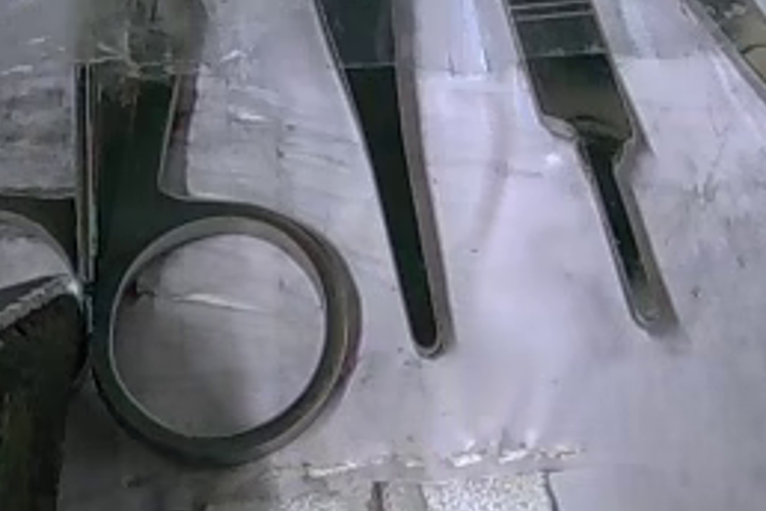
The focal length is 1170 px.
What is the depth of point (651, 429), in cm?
9.6
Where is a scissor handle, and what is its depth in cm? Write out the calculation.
Pixel: (185, 221)
Opposite edges: (92, 318), (355, 350)
Size in the image = √((355 - 92)² + (350 - 318)²) = 265 px
True size ≈ 2.3 cm
Distance from the camera = focal length · true size / size in the image = 1170 · 2.3 / 265 = 10.2 cm
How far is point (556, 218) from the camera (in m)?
0.11
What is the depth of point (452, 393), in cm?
9.9
